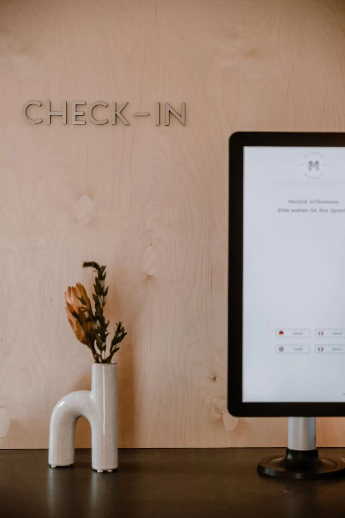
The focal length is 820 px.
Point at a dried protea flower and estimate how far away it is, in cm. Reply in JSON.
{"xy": [79, 310], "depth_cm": 143.9}
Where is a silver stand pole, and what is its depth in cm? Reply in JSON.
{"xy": [301, 433], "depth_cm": 138.2}
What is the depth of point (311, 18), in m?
1.583
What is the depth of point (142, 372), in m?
1.545
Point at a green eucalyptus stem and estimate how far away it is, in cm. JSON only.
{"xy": [99, 319], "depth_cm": 141.7}
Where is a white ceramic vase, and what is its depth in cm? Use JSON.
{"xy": [96, 417], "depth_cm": 138.7}
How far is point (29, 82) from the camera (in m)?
1.573
